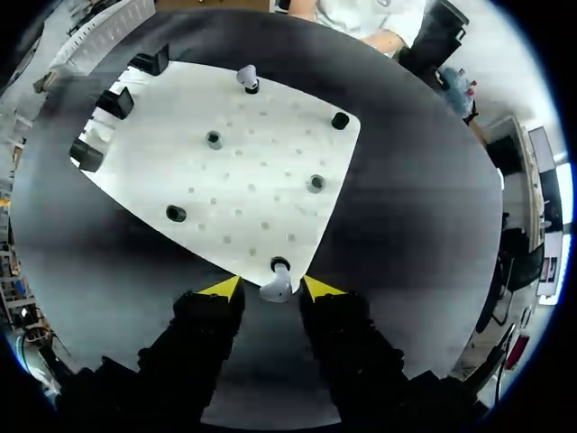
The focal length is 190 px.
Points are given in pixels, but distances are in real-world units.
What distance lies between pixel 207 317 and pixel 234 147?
114 mm

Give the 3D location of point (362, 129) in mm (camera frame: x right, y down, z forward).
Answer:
(78, -75, 153)

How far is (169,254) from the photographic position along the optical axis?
0.126m

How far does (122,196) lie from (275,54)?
0.210m

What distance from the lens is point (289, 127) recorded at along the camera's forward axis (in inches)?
5.52

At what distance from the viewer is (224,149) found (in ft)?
0.439

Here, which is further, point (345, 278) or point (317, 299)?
point (345, 278)

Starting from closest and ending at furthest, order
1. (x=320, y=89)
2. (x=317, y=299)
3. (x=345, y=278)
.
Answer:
1. (x=317, y=299)
2. (x=345, y=278)
3. (x=320, y=89)

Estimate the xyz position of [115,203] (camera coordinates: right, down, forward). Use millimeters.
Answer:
(-146, -6, 125)

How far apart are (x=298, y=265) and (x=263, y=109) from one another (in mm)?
124

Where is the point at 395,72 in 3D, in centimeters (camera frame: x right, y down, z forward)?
(16.3, -19.2, 17.5)

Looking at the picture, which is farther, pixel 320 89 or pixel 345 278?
pixel 320 89

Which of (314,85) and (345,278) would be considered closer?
(345,278)

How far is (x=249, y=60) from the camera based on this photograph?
15.5cm

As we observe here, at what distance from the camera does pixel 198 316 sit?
2.91 inches

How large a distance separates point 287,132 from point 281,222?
0.070 meters

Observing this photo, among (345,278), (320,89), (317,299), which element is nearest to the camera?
(317,299)

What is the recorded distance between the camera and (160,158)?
129mm

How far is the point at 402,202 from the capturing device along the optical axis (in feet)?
0.486

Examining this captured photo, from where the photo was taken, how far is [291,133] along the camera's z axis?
14.0 centimetres

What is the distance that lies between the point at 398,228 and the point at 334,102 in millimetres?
130

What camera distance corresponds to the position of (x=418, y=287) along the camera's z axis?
141 millimetres

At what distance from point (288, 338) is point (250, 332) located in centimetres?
3.1
